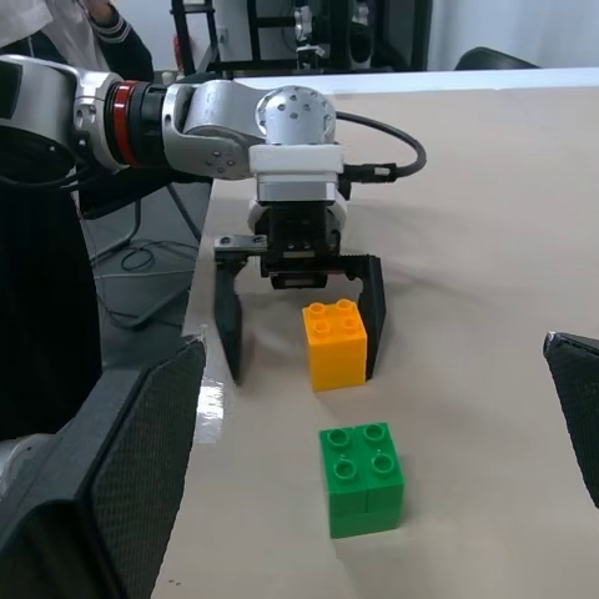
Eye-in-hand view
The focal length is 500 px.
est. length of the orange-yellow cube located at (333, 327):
4.5 centimeters
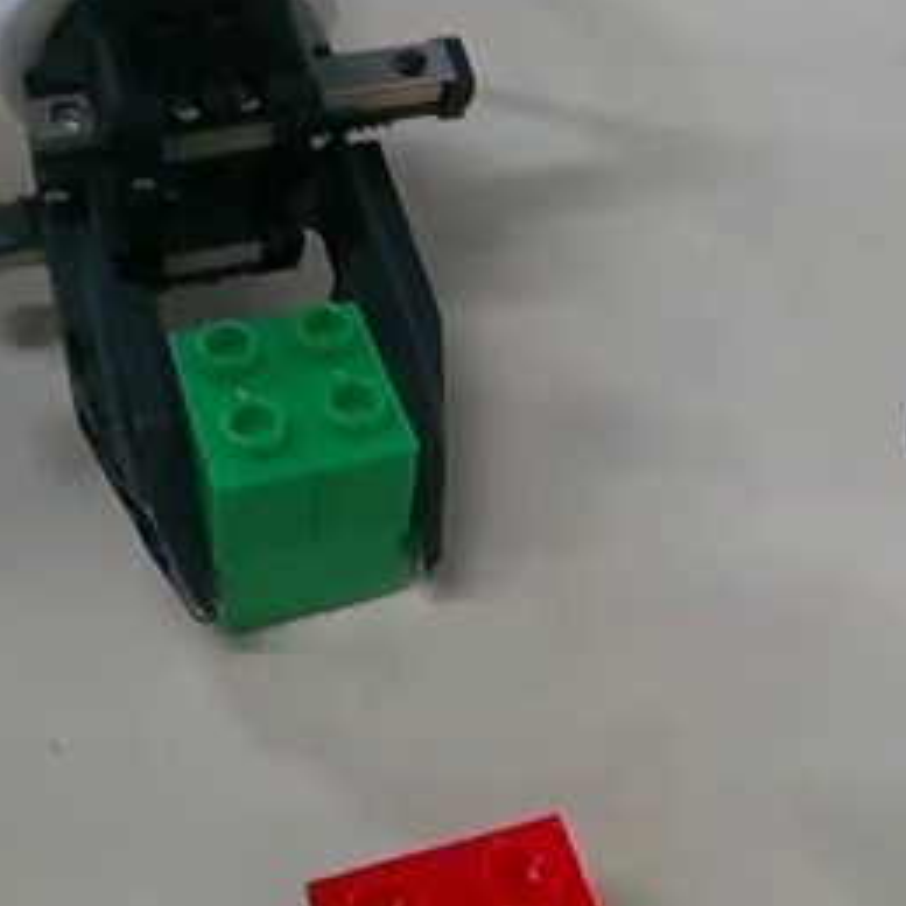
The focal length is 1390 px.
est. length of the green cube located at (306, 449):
4.5 centimeters
